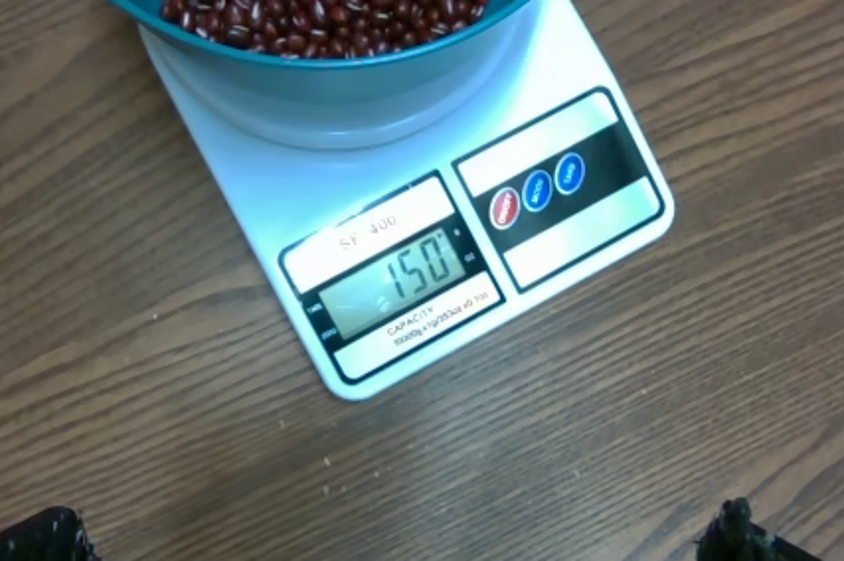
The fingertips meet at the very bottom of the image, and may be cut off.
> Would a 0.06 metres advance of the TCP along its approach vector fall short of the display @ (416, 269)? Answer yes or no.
yes
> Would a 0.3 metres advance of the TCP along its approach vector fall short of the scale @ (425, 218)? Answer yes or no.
no
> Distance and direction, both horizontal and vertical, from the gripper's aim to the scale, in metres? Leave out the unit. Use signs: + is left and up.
-0.009, 0.002
